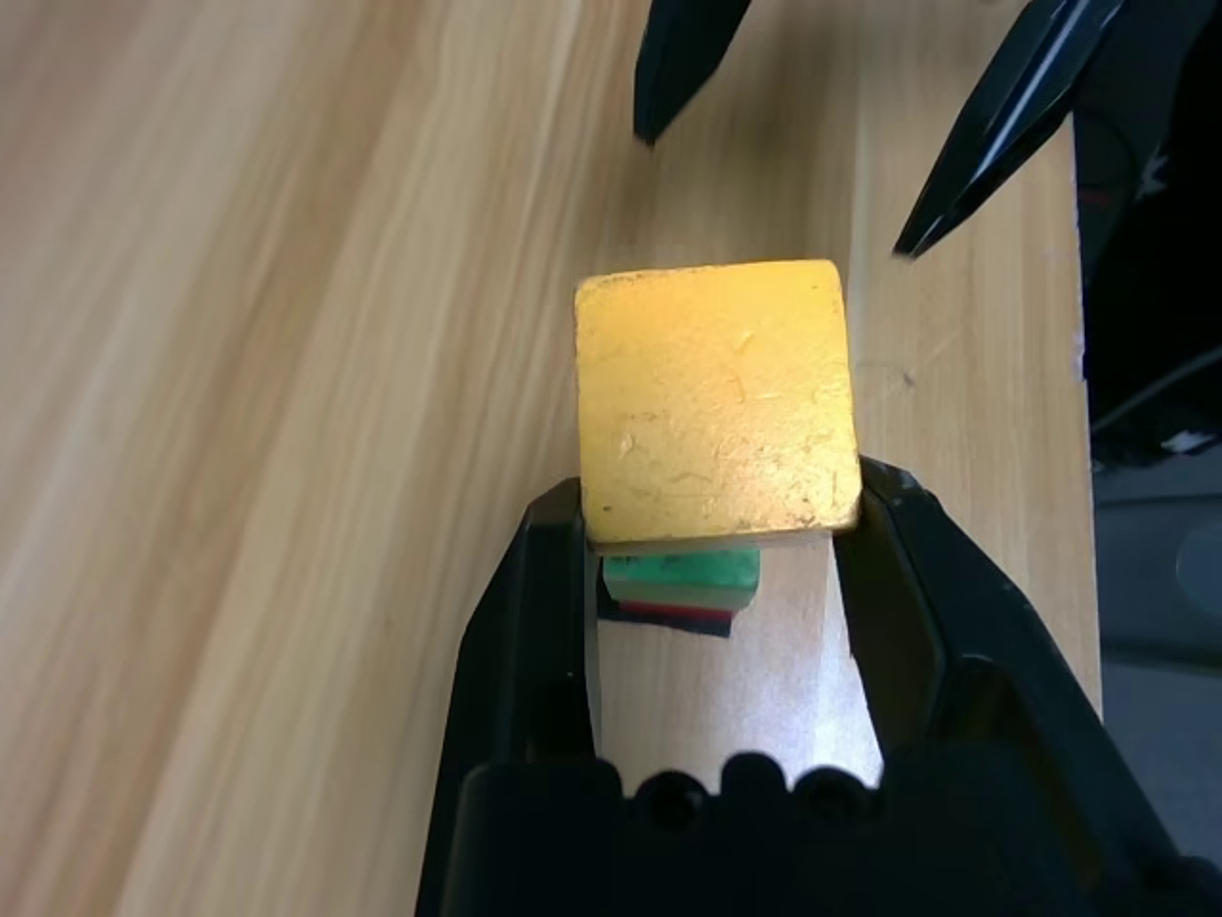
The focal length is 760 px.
<question>Give the depth of the yellow block at [716, 400] relative to the camera. Use centimetres. Tell me briefly.</question>
<answer>The yellow block at [716, 400] has a depth from the camera of 10.9 centimetres.</answer>
<question>Not the length, the width: how wide is the yellow block at [716, 400] in centimetres? Tell me briefly.</question>
<answer>Side to side, the width of the yellow block at [716, 400] is about 4.0 centimetres.</answer>
<question>please estimate depth for the green block at [682, 575]
Use centimetres. Tell me briefly.</question>
<answer>The distance between the lens and the green block at [682, 575] is 19.7 centimetres.</answer>
